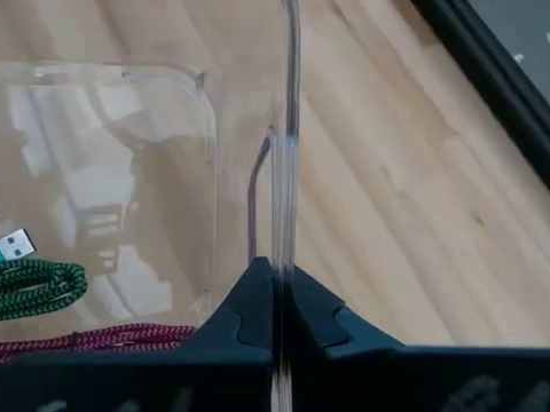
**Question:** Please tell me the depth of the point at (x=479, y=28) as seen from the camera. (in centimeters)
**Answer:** The depth is 33.2 cm.

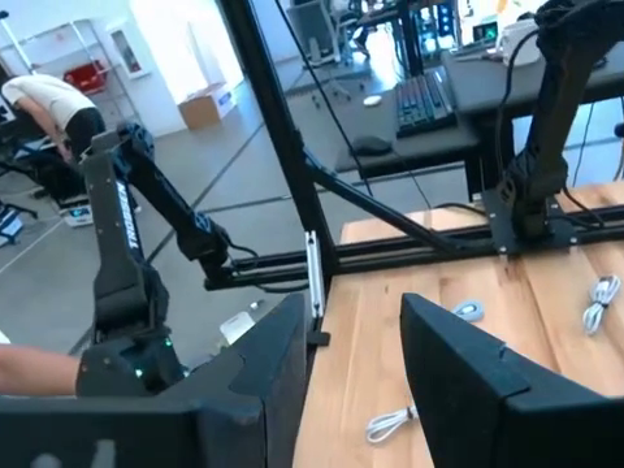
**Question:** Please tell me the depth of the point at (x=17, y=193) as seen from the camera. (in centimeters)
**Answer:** The depth is 460.8 cm.

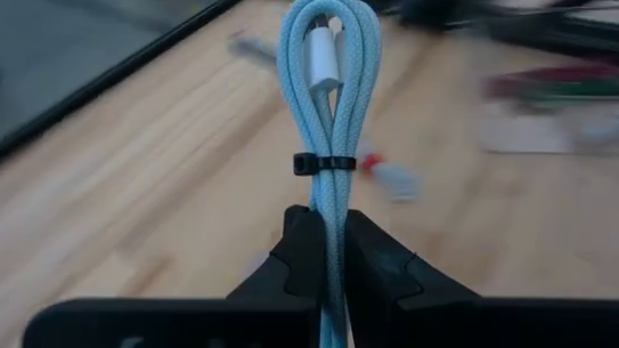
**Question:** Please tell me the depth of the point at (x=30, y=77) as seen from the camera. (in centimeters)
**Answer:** The depth is 226.3 cm.

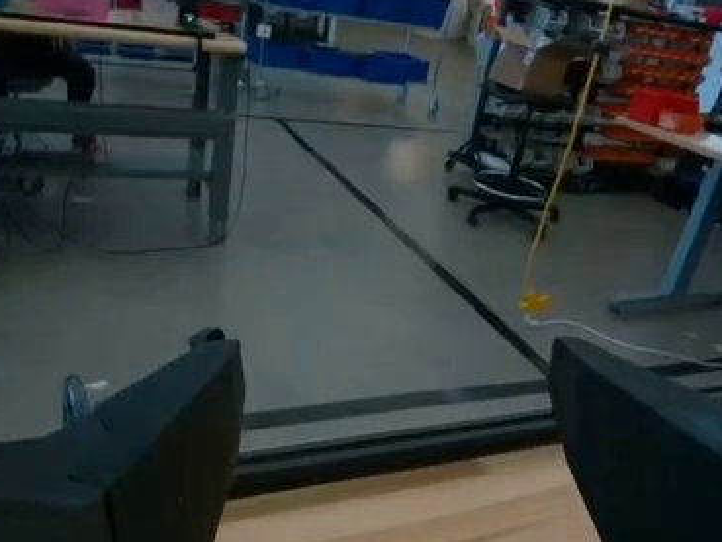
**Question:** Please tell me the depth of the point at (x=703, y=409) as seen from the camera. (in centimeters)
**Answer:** The depth is 7.9 cm.

